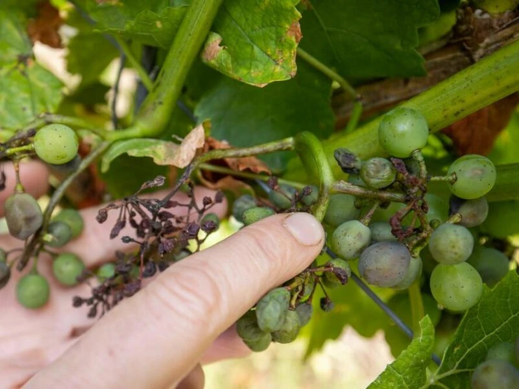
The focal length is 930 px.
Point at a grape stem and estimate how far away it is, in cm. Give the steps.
Location: (55, 202)
Opposite edges: (16, 267), (106, 141)
Size in the image = sqrt((106 - 16)**2 + (267 - 141)**2) = 155 px
Real size ~ 4.9 cm
Distance = focal length * real size / size in the image = 930 * 4.9 / 155 = 29.4 cm
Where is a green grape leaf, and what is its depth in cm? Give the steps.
Location: (268, 111)
Opposite edges: (198, 117), (328, 106)
Size in the image = sqrt((328 - 198)**2 + (117 - 106)**2) = 130 px
Real size ~ 4.7 cm
Distance = focal length * real size / size in the image = 930 * 4.7 / 130 = 33.6 cm
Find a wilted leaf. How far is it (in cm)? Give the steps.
Location: (158, 150)
Opposite edges: (102, 157), (202, 144)
Size in the image = sqrt((202 - 102)**2 + (157 - 144)**2) = 101 px
Real size ~ 3.1 cm
Distance = focal length * real size / size in the image = 930 * 3.1 / 101 = 28.5 cm
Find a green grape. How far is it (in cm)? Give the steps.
Location: (403, 131)
Opposite edges: (382, 146), (423, 117)
Size in the image = sqrt((423 - 382)**2 + (146 - 117)**2) = 50 px
Real size ~ 1.4 cm
Distance = focal length * real size / size in the image = 930 * 1.4 / 50 = 26.0 cm
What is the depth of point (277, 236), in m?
0.257
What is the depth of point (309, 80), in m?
0.326
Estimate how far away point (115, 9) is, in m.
0.306
